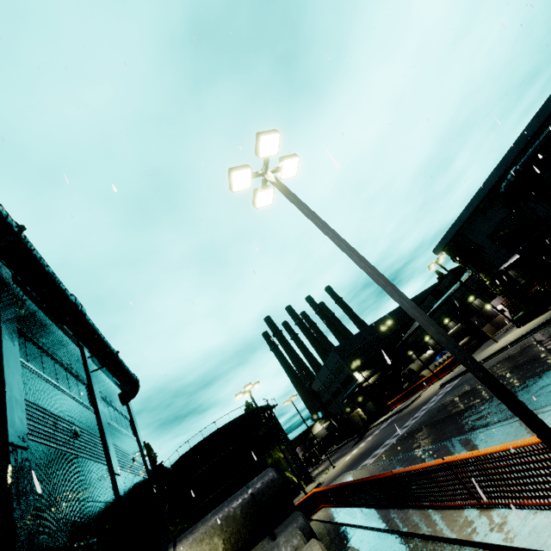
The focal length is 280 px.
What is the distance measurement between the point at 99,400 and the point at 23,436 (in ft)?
28.3

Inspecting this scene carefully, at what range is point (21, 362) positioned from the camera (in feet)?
32.1

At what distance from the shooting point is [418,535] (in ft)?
24.5

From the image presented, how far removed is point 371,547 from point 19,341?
47.6ft

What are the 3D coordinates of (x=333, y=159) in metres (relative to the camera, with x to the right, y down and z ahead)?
(0.40, -0.80, 1.91)

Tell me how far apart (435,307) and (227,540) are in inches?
1753

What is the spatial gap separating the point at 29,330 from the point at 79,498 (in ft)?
22.0

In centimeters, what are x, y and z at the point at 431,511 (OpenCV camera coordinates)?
(451, 682, 795)

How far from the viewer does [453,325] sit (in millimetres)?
43125

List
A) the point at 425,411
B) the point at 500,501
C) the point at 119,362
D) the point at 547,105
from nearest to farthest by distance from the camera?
the point at 500,501 < the point at 119,362 < the point at 547,105 < the point at 425,411

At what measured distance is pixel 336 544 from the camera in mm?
11523

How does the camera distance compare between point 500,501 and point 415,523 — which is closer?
point 500,501

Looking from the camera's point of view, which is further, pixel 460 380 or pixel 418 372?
pixel 418 372

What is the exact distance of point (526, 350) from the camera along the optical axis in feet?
60.3

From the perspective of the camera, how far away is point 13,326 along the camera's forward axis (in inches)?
385

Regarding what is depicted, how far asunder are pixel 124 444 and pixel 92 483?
704cm

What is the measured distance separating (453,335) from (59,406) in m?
45.2

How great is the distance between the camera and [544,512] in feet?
16.6

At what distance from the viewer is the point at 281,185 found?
812 centimetres

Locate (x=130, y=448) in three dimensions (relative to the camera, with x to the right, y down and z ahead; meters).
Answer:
(-9.62, 11.50, 18.27)

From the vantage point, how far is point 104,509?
11148 millimetres

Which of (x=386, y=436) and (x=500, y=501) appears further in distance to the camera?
(x=386, y=436)

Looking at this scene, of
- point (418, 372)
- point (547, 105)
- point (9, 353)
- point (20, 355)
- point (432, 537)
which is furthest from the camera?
point (418, 372)
